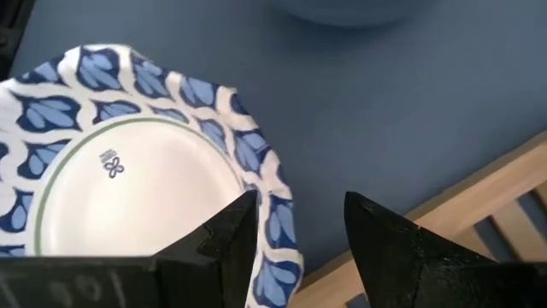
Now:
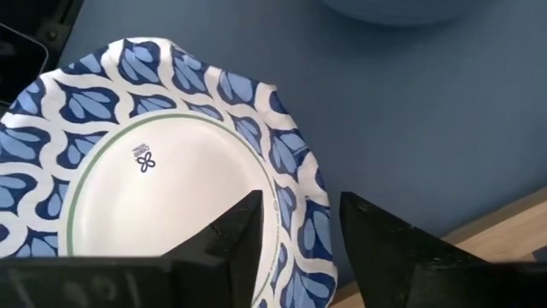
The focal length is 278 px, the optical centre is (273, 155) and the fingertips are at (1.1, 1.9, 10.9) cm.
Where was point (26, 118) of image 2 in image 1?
out of view
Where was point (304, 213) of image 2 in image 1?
[269, 207]
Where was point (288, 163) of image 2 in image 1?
[251, 162]
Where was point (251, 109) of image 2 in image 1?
[214, 111]
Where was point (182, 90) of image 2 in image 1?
[145, 95]
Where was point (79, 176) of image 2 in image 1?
[43, 186]
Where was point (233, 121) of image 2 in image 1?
[198, 123]
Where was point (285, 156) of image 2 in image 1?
[249, 155]
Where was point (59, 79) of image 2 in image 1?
[13, 89]
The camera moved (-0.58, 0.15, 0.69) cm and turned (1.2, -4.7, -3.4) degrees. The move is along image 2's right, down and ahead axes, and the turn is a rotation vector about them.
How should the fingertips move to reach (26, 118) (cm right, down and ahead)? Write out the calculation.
Match in image 1: out of view, so can't triangulate
Depth by eye ≈ 12.7 cm
Right of the camera ≈ -11.5 cm
Down from the camera ≈ -1.7 cm
Offset = (right, down, depth) - fingertips = (-11.5, -1.7, 12.7) - (1.1, 1.9, 10.9) = (-12.6, -3.6, 1.8) cm
Between the fingers? no
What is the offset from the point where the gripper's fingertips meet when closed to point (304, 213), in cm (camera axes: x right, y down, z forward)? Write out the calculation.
Match in image 1: (269, 207)
Lens distortion: small
Corrected for the turn = (269, 207) rotated by (-1.2, 4.7, 3.4) degrees = (289, 213)
Disparity in x = 289 - 304 = -15 px
Pixels from centre = 289 - 273 = 16 px
Depth = (focal length × move right - pixels from centre × move ahead) / disparity = (278 × (-0.58) - 16 × 0.69) / (-15) = (-161.24 - 11.04) / (-15) = -172.28 / (-15) = 11.5 cm
Right of the camera = (x - centre x) × depth / focal length = (304 - 273) × 11.5 / 278 = 1.3 cm
Down from the camera = (y - centre y) × depth / focal length = (213 - 155) × 11.5 / 278 = 2.4 cm
Offset = (right, down, depth) - fingertips = (1.3, 2.4, 11.5) - (1.1, 1.9, 10.9) = (0.2, 0.5, 0.6) cm
Between the fingers? yes
